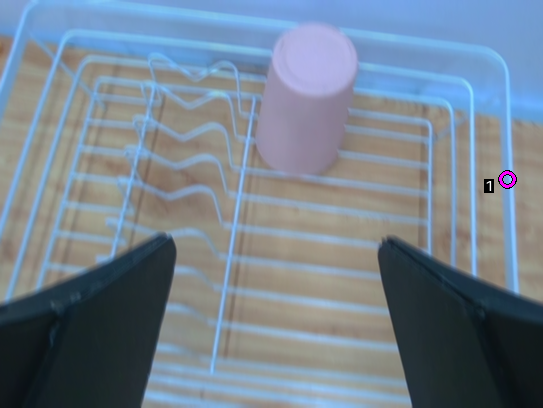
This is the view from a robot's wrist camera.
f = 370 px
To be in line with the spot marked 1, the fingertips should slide 174 mm right.
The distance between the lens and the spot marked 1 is 273 mm.
